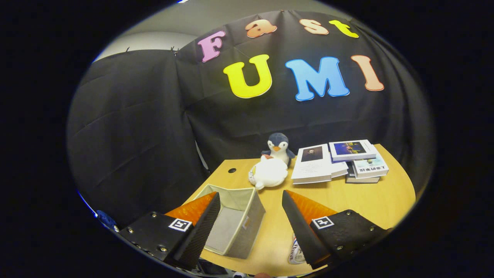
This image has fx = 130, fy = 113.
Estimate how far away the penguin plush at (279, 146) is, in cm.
65.0
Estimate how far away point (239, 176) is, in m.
0.706
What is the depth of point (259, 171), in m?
0.537
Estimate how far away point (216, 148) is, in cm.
102.4
